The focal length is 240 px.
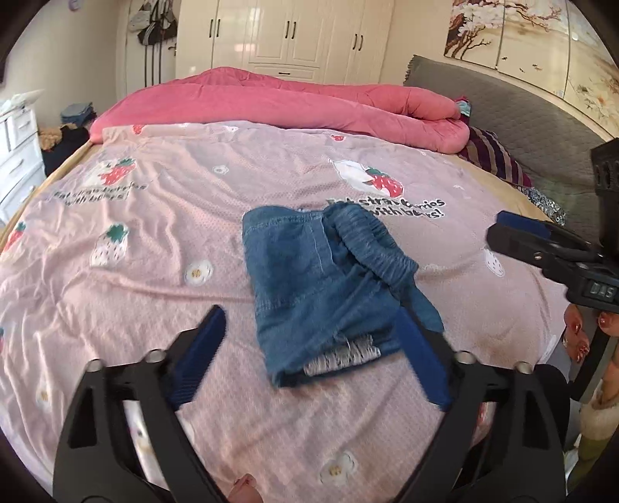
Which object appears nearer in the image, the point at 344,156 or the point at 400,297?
the point at 400,297

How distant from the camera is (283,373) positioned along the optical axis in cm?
15.9

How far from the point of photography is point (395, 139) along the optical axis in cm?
74.0

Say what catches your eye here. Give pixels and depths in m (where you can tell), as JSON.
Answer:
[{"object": "rolled pink quilt", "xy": [271, 100], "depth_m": 0.613}, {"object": "pink strawberry-print sheet", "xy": [155, 240], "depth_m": 0.263}, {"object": "grey headboard", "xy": [522, 116]}]

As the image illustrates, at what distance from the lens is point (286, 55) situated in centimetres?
194.5

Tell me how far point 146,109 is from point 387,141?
0.827 m

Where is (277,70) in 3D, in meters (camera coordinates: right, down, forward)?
(-0.347, -1.913, 2.050)

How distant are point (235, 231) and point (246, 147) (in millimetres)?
287

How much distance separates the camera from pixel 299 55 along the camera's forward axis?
197.1 cm

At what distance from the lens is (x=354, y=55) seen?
206.8 centimetres

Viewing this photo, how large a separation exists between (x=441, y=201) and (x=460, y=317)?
29.7 centimetres

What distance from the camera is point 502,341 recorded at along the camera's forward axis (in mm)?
217

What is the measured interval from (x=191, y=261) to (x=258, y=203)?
144 mm

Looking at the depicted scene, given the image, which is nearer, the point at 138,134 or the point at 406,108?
the point at 138,134

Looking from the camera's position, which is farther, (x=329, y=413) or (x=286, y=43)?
(x=286, y=43)

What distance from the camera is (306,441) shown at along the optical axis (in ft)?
0.456

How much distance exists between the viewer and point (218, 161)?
0.445 m

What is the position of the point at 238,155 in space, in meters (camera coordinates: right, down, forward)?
(-0.152, -0.196, 0.467)
